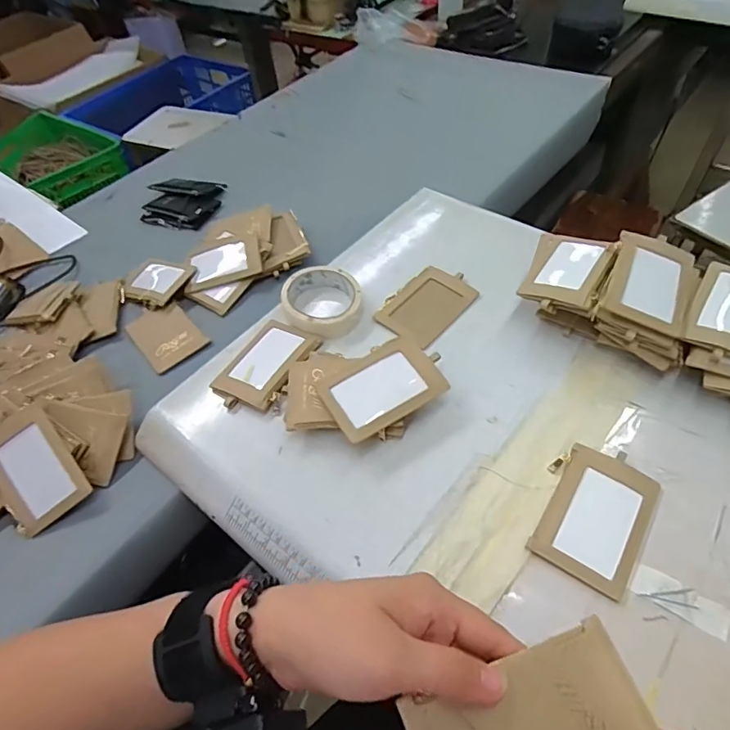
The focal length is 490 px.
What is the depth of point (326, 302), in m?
0.556
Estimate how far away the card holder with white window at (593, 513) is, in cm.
40.1
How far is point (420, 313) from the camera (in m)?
0.560
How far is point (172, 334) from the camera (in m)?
0.621
